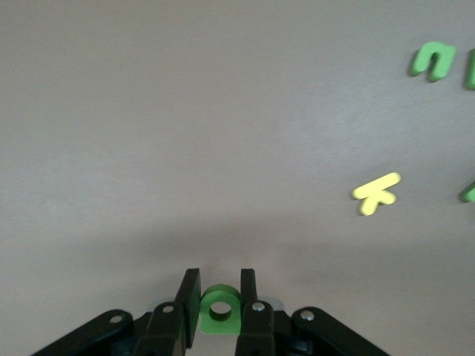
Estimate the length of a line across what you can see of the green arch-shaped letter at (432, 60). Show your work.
True size ≈ 2.5 cm
Endpoints: (416, 55), (449, 66)
Size in pixels = √((449 - 416)² + (66 - 55)²) = 35 px
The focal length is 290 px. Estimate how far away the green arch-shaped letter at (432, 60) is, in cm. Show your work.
Depth = focal length · true size / size in pixels = 290 · 2.5 / 35 = 20.7 cm
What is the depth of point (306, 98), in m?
0.227
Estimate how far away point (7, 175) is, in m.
0.257
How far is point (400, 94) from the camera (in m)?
0.219
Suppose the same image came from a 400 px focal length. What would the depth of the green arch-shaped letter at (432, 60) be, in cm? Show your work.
Depth = focal length · true size / size in pixels = 400 · 2.5 / 35 = 28.6 cm
